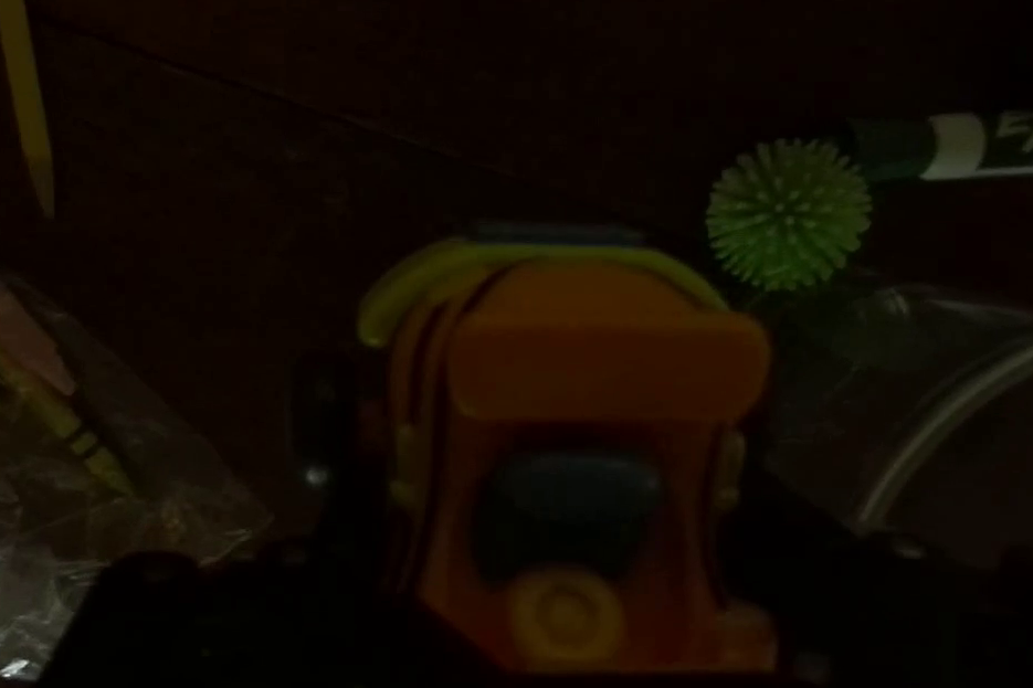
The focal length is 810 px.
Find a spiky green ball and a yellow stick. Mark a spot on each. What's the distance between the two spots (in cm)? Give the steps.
Spiky green ball: pixel (790, 200), depth ≈ 20.6 cm
Yellow stick: pixel (14, 32), depth ≈ 20.3 cm
Gap in the image plane ≈ 20.0 cm
Depth gap = 20.6 − 20.3 = 0.3 cm
Total distance = √(gap in the image plane² + depth gap²) = √(20.0² + 0.3²) = 20.0 cm
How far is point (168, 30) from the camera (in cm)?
20.7
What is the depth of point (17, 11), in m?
0.202
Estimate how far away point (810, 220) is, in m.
0.206
